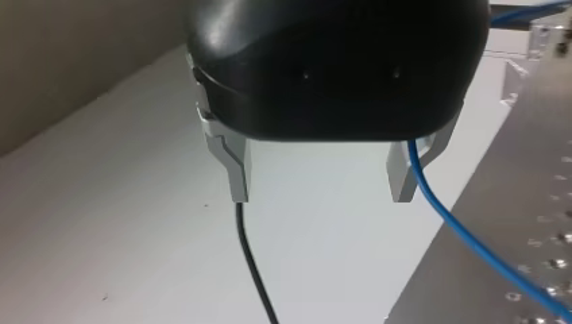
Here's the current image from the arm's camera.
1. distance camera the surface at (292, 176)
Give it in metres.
roughly 1.30 m
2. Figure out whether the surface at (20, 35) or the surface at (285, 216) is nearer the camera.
the surface at (285, 216)
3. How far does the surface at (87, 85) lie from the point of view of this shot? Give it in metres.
roughly 2.04 m
